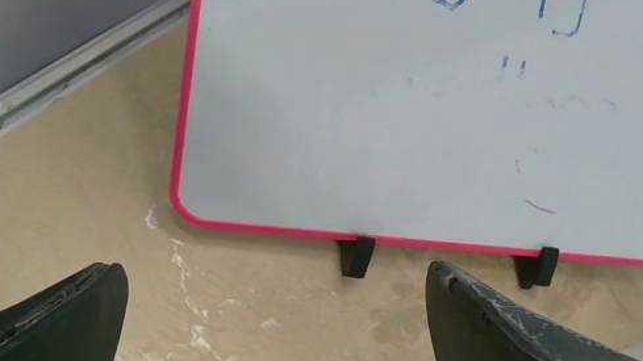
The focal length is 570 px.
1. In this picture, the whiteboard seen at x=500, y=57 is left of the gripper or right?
right
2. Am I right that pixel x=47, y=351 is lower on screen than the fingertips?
yes
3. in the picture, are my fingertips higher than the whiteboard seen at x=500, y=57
no
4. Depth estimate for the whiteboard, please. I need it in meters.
roughly 0.358m
